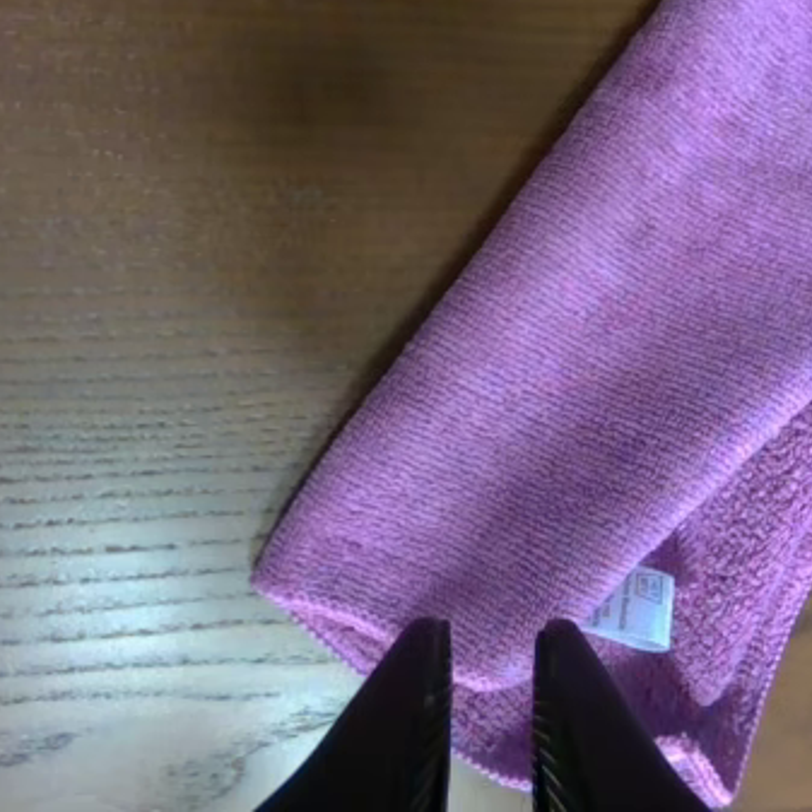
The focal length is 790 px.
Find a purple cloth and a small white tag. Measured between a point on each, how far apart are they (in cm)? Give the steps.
Purple cloth: at (634, 406), depth ≈ 19.4 cm
Small white tag: at (630, 620), depth ≈ 19.5 cm
Offset across the image ≈ 5.3 cm
Depth offset = 19.5 - 19.4 = 0.1 cm
Distance = sqrt(offset across the image^2 + depth offset^2) = sqrt(5.3^2 + 0.1^2) = 5.3 cm
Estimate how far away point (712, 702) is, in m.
0.218
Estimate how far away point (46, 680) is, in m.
0.185
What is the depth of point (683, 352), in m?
0.196
